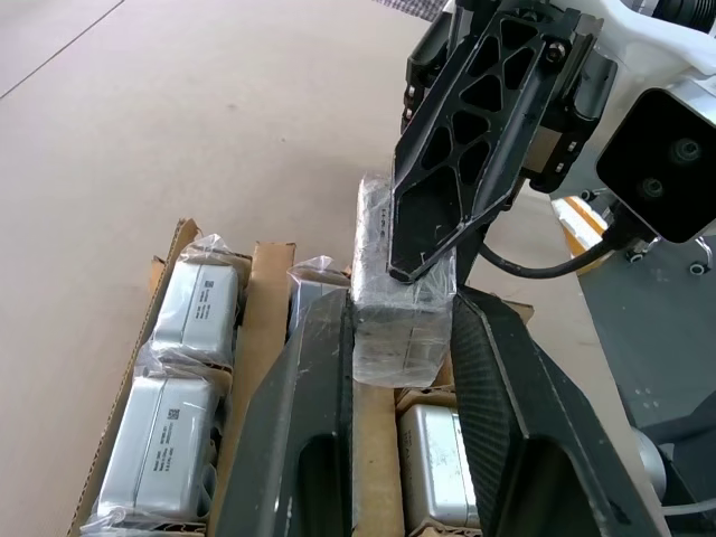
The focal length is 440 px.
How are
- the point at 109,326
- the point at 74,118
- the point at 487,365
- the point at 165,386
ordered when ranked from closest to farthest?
the point at 487,365 → the point at 165,386 → the point at 109,326 → the point at 74,118

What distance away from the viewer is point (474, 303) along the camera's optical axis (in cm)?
8.4

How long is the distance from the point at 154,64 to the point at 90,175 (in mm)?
135

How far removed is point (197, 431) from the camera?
139mm

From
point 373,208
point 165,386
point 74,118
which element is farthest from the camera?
point 74,118

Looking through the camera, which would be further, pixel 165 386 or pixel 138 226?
pixel 138 226

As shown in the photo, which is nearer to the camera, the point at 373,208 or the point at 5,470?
the point at 373,208

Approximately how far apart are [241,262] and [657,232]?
15.8 centimetres

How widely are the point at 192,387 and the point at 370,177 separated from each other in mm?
94

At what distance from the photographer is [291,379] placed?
0.067m

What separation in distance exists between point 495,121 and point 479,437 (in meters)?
0.067

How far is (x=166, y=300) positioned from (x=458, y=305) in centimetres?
12.1

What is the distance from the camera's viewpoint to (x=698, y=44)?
4.99 inches

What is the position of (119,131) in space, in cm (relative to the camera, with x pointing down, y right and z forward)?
(-9.0, -15.7, 28.3)

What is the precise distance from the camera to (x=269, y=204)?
0.272 meters

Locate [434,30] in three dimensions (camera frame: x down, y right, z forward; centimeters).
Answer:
(-8.5, 2.6, 15.5)

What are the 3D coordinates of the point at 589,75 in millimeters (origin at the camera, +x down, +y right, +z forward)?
(-56, 65, 125)

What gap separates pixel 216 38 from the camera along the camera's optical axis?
15.37 inches

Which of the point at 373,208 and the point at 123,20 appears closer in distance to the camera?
the point at 373,208

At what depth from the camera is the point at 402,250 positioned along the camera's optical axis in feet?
0.311

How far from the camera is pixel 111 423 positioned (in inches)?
5.59

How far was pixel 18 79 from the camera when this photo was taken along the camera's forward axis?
0.959 feet

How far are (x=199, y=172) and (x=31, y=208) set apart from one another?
0.091 m
